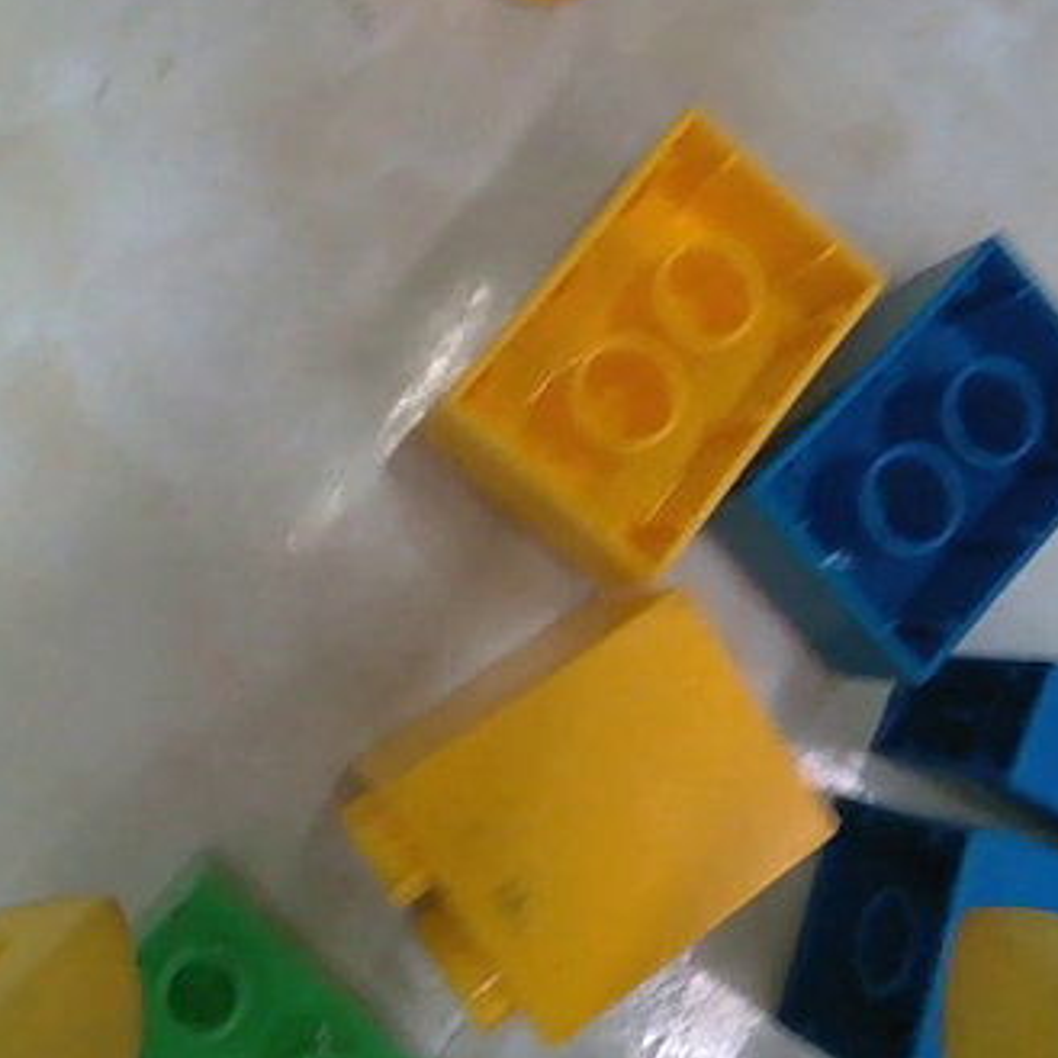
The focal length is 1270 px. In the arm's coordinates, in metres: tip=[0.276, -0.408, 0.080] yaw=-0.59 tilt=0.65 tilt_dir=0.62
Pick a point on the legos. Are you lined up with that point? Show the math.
Legos: pixel (619, 384)
Where the gripper would land if lowered straight down: (455, 898)
Error right in the image ≈ 0.020 m
Error up in the image ≈ 0.055 m
Image right, in the arm's axes = (cos(yaw), sin(yaw)) = (cos(-0.59), sin(-0.59)) = (0.831, -0.556)
Image up, in the arm's axes = (-sin(yaw), cos(yaw)) = (0.556, 0.831)
Move = error right · image right + error up · image up = 0.020 · (0.831, -0.556) + 0.055 · (0.556, 0.831) = (0.047, 0.035) m
Target = tip + move = (0.276, -0.408) + (0.047, 0.035) = (0.323, -0.373) m
Distance to move = √(0.047² + 0.035²) = 0.059 m
Lined up (within 0.02 m)? 0.059 ≥ 0.02, so no
